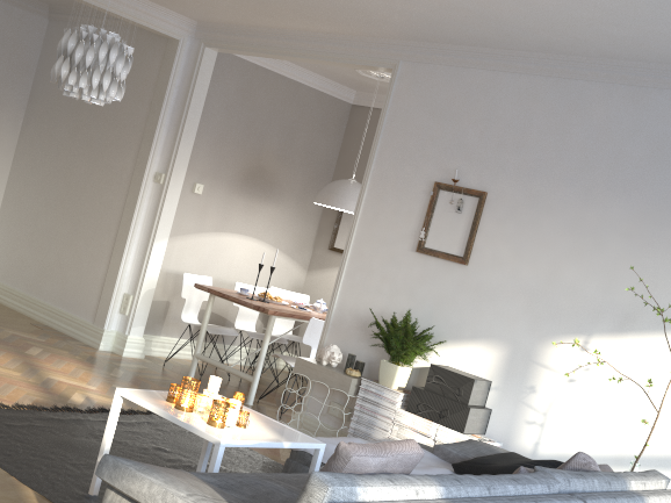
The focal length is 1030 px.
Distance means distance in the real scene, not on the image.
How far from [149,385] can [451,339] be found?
235 centimetres

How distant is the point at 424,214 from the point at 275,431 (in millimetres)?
2483

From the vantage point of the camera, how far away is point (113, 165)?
8610 mm

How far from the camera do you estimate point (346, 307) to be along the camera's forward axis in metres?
6.99

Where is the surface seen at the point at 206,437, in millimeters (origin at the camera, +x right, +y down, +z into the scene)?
(-531, 762, 4200)

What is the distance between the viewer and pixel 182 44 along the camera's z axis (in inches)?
327

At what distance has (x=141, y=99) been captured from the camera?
27.9 feet

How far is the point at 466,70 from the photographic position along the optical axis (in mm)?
6680

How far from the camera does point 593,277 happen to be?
5.93 metres

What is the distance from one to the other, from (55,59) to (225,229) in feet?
7.49

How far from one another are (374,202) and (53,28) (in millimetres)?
4221

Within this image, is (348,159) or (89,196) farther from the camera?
(348,159)

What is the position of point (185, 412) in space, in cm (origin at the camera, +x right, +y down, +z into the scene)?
(-66, 71, 448)

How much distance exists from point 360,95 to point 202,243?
2.21 meters

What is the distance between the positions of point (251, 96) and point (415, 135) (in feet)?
8.47

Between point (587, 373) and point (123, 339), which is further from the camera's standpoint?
point (123, 339)

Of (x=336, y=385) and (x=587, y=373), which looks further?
(x=336, y=385)

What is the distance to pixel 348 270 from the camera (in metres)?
7.03

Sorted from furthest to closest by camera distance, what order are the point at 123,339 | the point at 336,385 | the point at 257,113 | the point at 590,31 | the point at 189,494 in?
1. the point at 257,113
2. the point at 123,339
3. the point at 336,385
4. the point at 590,31
5. the point at 189,494

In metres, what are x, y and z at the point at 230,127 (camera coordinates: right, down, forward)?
(-0.92, -1.08, 8.91)

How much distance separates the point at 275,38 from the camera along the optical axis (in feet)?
25.4

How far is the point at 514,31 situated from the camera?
19.3ft

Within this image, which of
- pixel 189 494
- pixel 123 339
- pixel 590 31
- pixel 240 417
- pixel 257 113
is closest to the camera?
pixel 189 494
